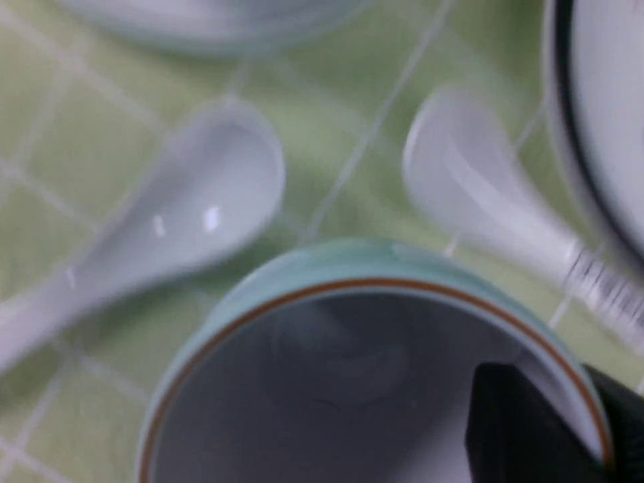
Input: Quick one: depth of the printed spoon near (514, 221)?
Output: 221 mm
Input: Guess how far pixel (401, 92) is from the lens.
Output: 218 mm
Input: Determine whether pixel (135, 357) is located at a distance greater than 170 mm from the camera. Yes or no?
Output: yes
Input: Report the depth value at pixel (113, 103).
Output: 211 mm
